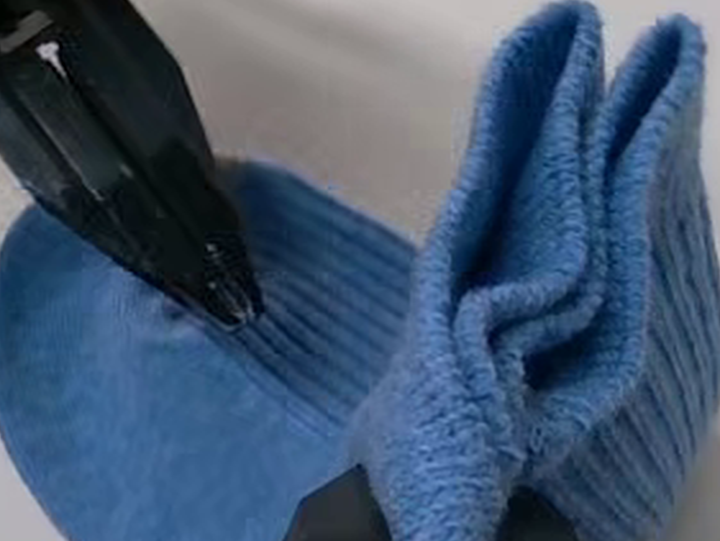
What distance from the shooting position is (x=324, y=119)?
0.219 meters

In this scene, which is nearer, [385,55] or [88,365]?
[88,365]

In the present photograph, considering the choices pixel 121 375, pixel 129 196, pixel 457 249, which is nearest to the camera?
pixel 457 249

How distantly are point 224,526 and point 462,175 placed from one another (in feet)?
0.297

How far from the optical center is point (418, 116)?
21.2cm

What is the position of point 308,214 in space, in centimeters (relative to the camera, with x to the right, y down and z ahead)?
(-1.0, -1.0, 19.2)

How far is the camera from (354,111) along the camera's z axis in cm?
21.8

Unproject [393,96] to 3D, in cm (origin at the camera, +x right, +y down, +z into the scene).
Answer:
(0.7, -3.6, 21.8)

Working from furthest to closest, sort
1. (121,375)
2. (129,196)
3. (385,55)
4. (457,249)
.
1. (385,55)
2. (121,375)
3. (129,196)
4. (457,249)

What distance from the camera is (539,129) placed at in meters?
0.097

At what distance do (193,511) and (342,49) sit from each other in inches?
4.46

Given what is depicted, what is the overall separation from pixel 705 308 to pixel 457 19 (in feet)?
0.424

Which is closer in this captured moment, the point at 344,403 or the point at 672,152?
the point at 672,152

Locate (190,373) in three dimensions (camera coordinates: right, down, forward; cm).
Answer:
(-3.0, 1.9, 18.0)

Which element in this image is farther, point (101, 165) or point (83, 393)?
point (83, 393)

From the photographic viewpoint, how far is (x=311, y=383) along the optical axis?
17.3cm

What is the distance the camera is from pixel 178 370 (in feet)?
0.593

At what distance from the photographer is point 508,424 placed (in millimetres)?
76

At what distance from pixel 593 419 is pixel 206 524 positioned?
95 millimetres

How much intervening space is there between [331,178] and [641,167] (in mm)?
117

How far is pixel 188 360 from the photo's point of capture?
181 mm

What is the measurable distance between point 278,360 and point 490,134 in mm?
91

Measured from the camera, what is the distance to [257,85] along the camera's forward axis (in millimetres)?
232
